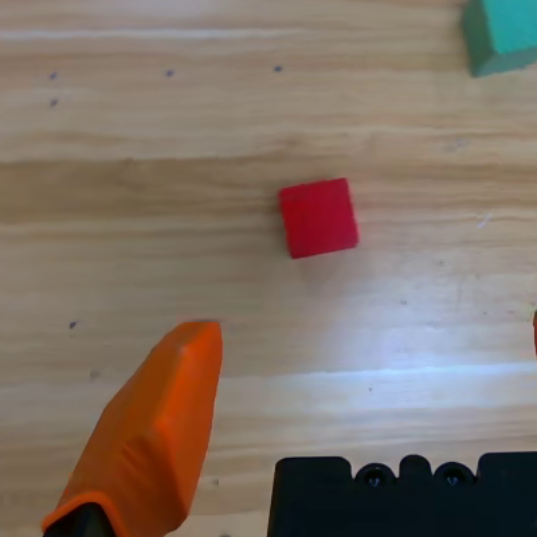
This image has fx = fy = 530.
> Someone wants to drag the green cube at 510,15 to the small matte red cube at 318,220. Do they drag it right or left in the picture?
left
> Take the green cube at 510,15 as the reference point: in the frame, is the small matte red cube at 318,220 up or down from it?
down
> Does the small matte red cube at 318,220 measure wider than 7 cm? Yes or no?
no
